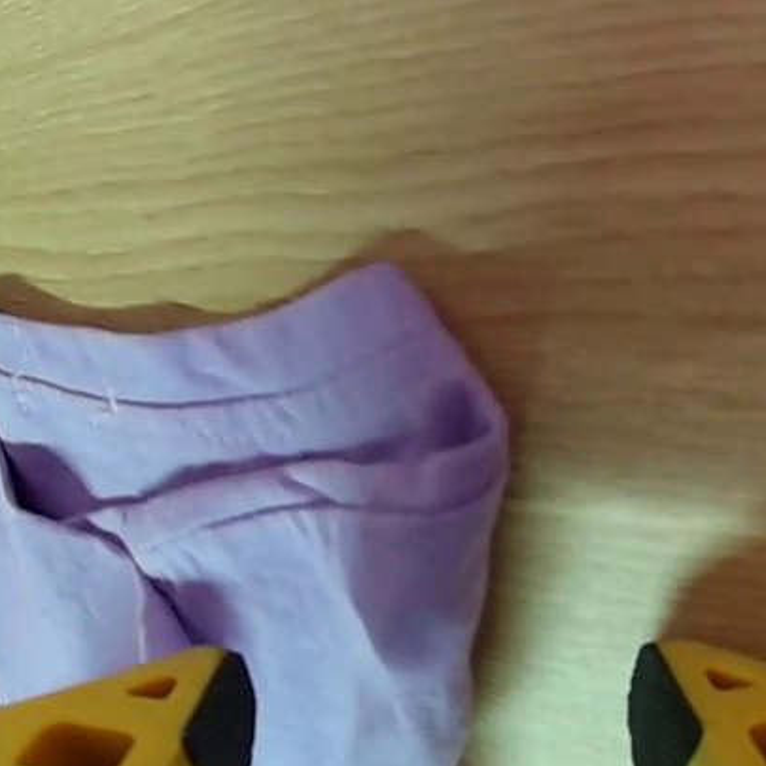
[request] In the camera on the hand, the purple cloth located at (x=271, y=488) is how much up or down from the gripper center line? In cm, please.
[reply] Just 0.5 cm up.
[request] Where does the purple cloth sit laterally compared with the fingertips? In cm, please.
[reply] Roughly 2.6 cm left.
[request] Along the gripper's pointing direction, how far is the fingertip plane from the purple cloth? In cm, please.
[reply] The purple cloth is 3.2 cm ahead.
